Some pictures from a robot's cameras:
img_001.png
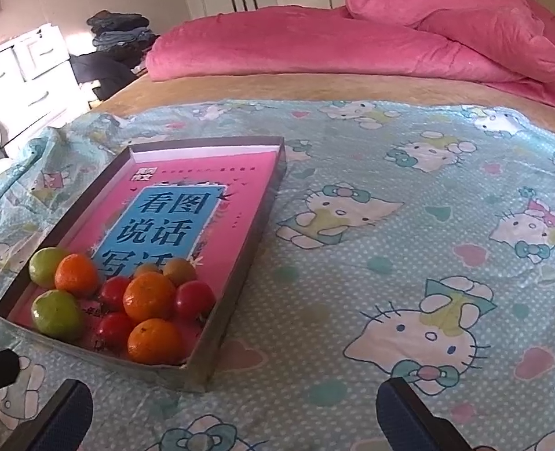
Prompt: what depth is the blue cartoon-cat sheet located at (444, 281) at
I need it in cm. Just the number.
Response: 27.4

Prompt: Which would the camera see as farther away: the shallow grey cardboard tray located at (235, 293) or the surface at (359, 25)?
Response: surface at (359, 25)

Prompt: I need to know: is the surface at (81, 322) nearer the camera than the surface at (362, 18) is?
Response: yes

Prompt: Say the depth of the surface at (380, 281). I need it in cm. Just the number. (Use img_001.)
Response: 28.3

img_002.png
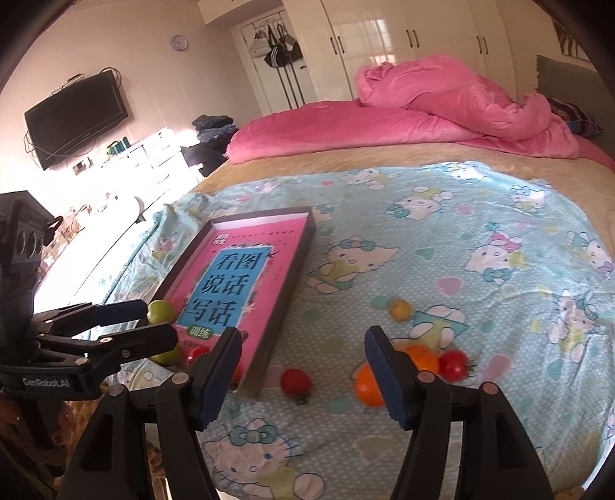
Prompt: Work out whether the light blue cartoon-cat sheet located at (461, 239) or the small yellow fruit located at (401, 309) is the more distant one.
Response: light blue cartoon-cat sheet

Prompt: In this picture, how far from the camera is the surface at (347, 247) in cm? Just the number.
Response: 34.1

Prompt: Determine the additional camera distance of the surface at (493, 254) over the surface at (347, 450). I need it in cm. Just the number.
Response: 9.2

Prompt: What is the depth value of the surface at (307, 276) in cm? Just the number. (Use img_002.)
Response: 31.8

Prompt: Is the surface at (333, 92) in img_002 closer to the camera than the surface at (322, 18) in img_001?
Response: no

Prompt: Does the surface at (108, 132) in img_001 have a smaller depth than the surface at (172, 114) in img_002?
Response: yes

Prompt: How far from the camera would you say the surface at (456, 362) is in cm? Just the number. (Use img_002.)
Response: 16.9

